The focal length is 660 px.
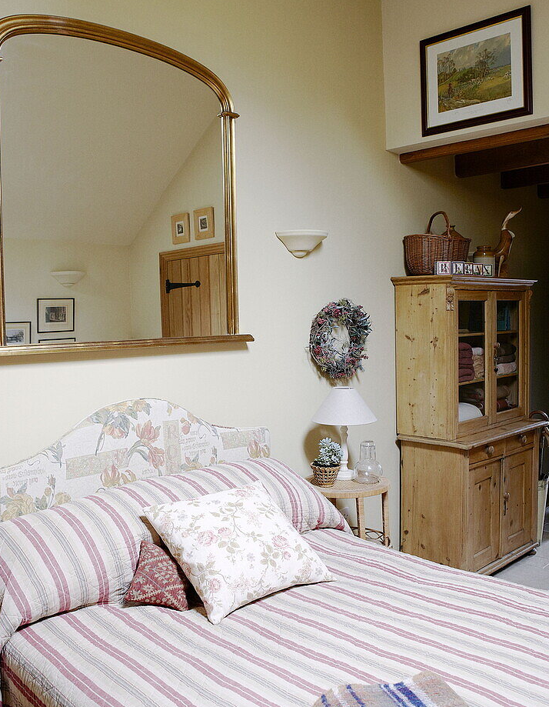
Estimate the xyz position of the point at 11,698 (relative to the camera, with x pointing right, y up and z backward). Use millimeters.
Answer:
(-653, -855, -1642)

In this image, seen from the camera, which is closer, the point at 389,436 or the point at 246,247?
the point at 246,247

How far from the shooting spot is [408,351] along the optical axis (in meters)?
3.60

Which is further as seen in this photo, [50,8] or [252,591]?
[50,8]

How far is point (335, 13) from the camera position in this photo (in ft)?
10.7

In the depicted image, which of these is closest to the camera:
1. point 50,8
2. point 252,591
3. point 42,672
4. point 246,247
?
point 42,672

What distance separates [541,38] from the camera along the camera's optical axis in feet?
9.77

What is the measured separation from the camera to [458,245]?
12.0 feet

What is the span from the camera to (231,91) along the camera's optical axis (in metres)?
2.79

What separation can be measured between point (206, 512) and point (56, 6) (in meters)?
1.75

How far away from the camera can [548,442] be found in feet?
14.7

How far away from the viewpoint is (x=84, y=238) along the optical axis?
7.68 ft

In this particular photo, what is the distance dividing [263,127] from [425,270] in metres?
1.20

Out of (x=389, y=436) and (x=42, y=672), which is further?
(x=389, y=436)

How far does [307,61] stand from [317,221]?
75 centimetres

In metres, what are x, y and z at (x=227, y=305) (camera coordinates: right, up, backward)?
(-0.19, 0.20, -2.76)

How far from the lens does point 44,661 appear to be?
1575 mm

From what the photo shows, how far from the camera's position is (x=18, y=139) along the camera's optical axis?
2.15m

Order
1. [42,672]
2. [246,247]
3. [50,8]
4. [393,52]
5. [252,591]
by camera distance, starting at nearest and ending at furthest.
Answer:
1. [42,672]
2. [252,591]
3. [50,8]
4. [246,247]
5. [393,52]

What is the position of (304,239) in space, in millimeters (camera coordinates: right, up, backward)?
(139, 520, -3013)

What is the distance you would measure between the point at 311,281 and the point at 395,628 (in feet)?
5.96

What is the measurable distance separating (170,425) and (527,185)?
326cm

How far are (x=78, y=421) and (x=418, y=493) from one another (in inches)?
79.4
